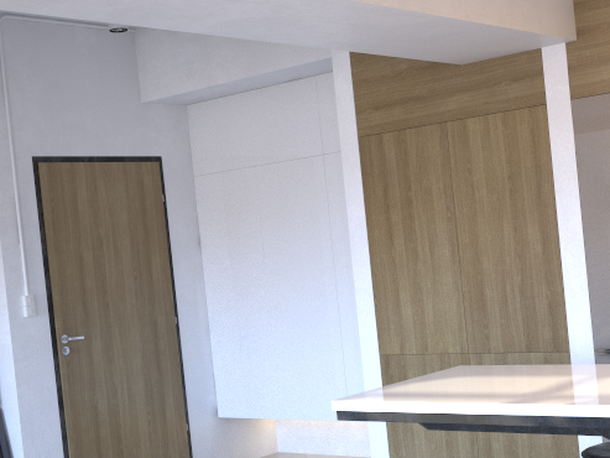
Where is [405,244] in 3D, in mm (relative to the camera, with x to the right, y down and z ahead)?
(519, 81, 5664)

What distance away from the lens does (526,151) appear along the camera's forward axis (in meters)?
5.18

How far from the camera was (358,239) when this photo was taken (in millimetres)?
5860

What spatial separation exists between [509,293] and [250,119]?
8.04 feet

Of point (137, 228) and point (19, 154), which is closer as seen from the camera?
point (19, 154)

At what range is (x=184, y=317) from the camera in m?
7.26

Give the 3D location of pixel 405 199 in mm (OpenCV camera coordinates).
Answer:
(517, -149, 5650)

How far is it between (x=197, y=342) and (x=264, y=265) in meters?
0.74

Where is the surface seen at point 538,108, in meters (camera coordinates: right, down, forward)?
(1.09, -0.56, 5.13)

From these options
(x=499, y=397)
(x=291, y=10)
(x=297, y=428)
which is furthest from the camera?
(x=297, y=428)

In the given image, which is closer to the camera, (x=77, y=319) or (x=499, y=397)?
(x=499, y=397)

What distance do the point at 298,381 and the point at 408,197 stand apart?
5.92 ft

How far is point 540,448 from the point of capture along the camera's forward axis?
5.21m

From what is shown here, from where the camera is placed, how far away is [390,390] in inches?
151

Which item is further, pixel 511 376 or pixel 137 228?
pixel 137 228

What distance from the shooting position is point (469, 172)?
17.7ft

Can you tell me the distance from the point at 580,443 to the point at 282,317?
2.43 metres

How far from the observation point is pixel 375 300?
19.1ft

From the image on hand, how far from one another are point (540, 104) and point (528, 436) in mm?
1586

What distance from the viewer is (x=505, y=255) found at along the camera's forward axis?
5281 millimetres

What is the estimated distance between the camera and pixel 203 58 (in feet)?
22.2

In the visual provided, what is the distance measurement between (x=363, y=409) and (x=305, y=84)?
3446mm

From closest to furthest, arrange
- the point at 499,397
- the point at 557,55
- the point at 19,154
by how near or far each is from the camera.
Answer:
the point at 499,397 → the point at 557,55 → the point at 19,154
